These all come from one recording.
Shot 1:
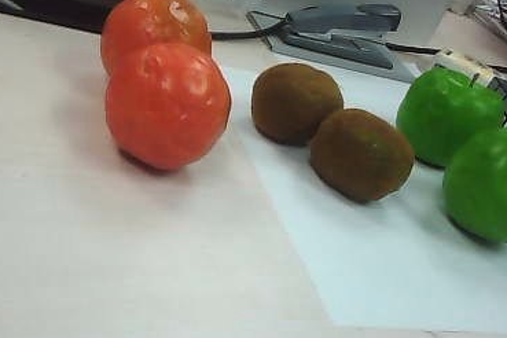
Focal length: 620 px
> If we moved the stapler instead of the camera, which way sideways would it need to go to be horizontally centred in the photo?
left
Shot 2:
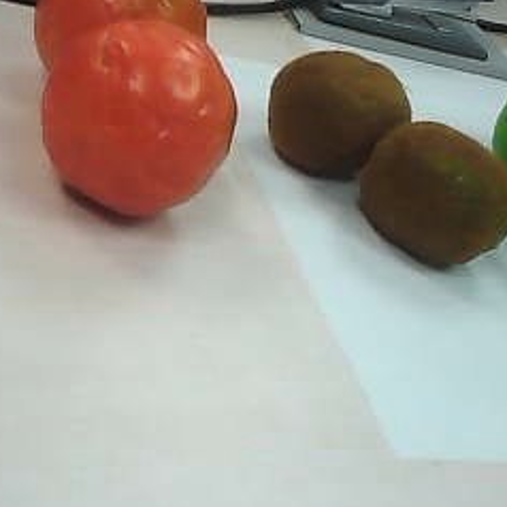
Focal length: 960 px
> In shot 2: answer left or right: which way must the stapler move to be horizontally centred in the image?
left
